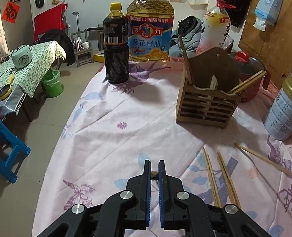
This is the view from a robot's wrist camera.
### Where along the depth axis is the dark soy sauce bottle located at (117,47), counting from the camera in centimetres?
43.0

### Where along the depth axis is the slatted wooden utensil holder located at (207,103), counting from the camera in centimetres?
34.8

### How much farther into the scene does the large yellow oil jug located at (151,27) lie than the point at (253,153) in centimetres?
10.8

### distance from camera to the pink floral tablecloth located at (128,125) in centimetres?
39.0

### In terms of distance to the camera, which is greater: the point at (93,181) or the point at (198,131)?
point at (198,131)

